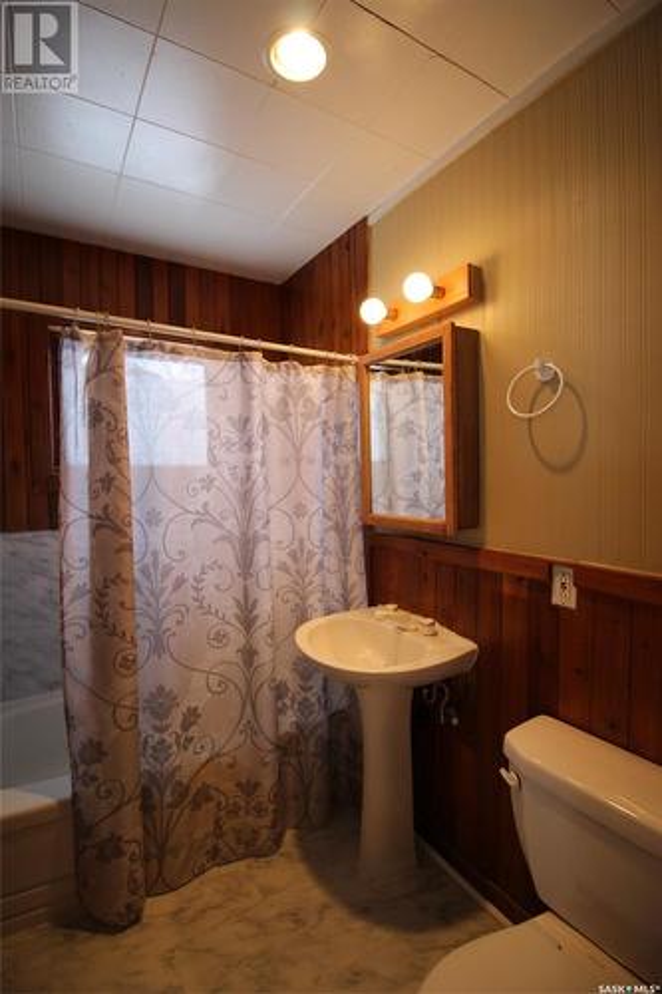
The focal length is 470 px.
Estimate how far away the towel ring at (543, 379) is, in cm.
127.1
